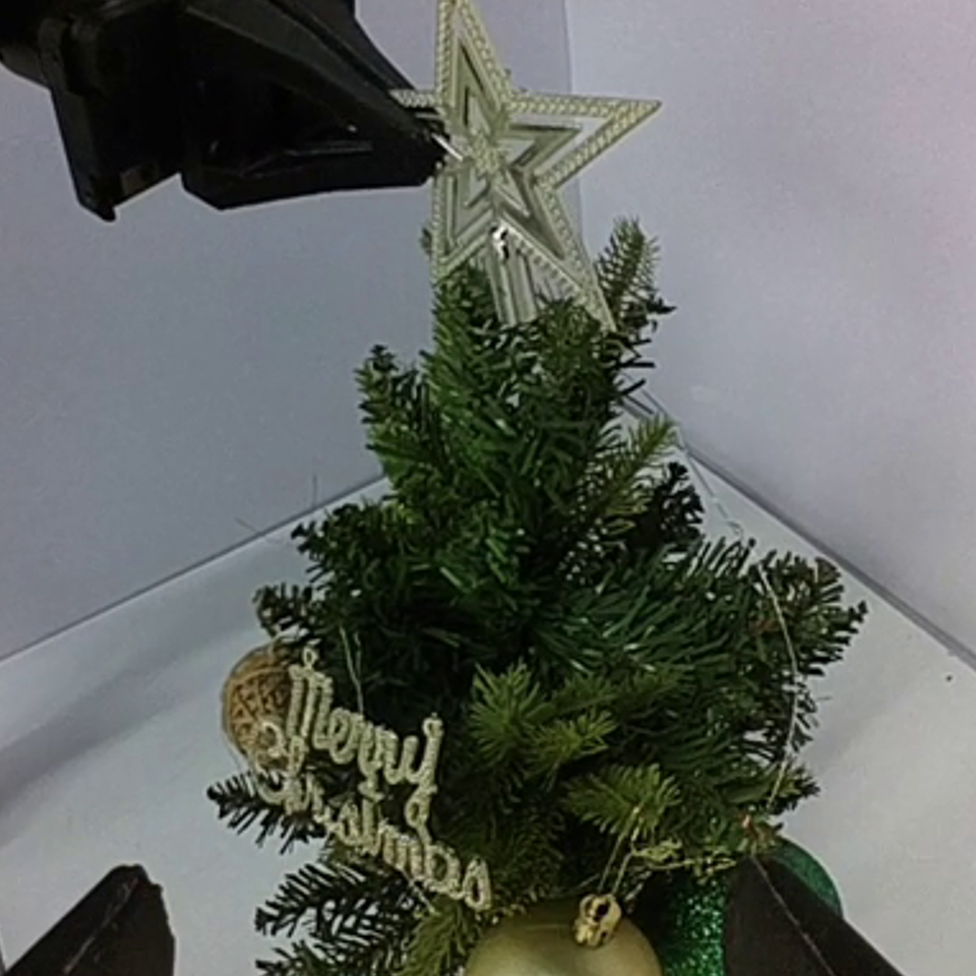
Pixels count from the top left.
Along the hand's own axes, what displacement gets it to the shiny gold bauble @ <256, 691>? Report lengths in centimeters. 7.6 left, then 14.5 down, then 20.7 forward
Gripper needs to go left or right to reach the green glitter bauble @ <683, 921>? right
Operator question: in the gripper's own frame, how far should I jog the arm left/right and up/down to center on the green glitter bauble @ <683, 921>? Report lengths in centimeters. 7.5 right, then 15.0 down
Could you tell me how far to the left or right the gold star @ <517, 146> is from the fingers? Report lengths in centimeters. 1.7 right
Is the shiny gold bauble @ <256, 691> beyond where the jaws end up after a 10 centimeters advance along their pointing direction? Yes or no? Yes.
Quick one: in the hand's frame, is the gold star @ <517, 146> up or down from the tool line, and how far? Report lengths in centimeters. 6.9 up
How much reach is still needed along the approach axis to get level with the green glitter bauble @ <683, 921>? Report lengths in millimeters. 97
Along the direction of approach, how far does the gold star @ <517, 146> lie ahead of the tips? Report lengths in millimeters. 139
